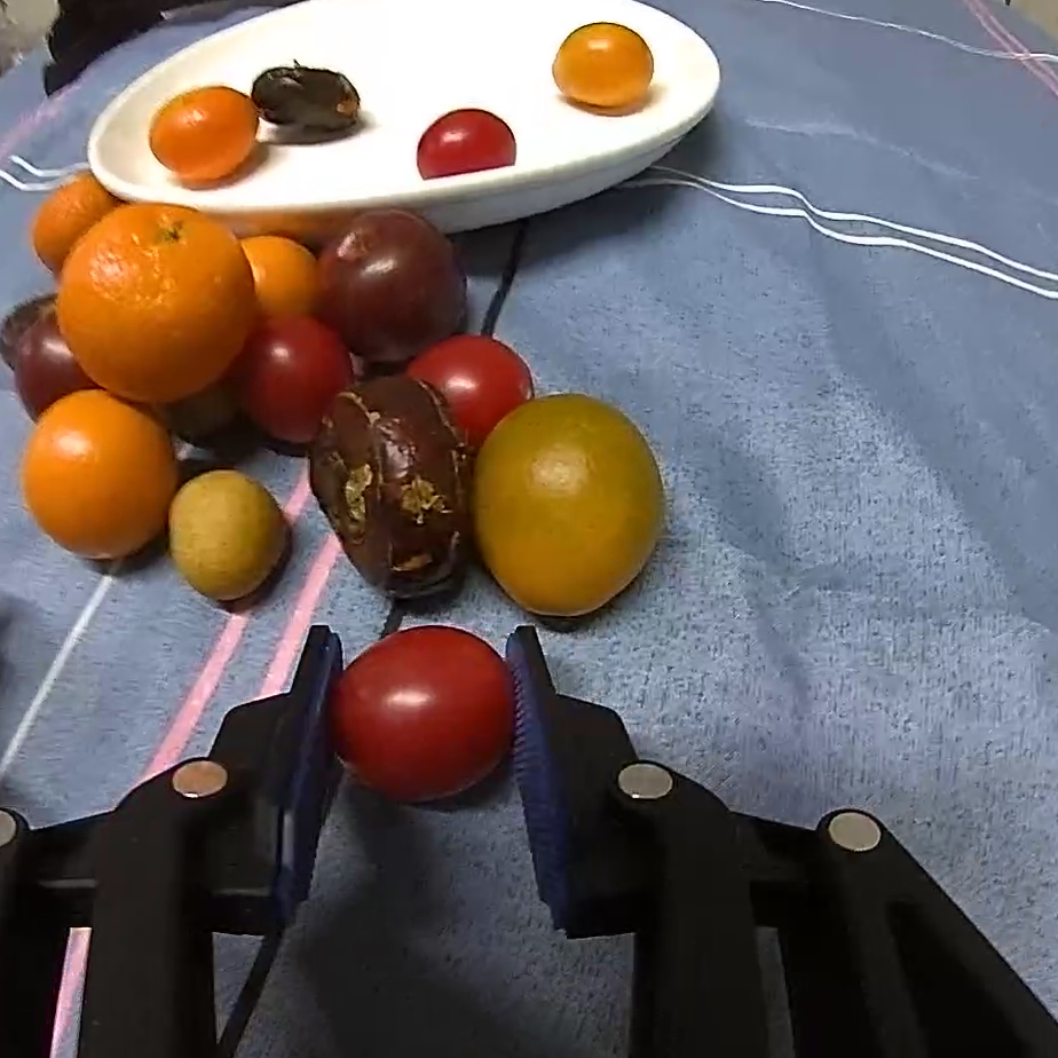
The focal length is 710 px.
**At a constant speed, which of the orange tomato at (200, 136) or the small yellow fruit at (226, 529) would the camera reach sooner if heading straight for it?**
the small yellow fruit

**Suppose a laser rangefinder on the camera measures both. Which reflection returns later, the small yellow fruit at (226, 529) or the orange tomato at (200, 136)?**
the orange tomato

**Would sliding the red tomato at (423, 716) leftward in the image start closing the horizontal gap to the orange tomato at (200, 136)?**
yes

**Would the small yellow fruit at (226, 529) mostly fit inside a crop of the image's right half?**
no

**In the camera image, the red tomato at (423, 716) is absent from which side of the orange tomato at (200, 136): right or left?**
left

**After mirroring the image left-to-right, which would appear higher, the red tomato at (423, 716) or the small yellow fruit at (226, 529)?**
the small yellow fruit

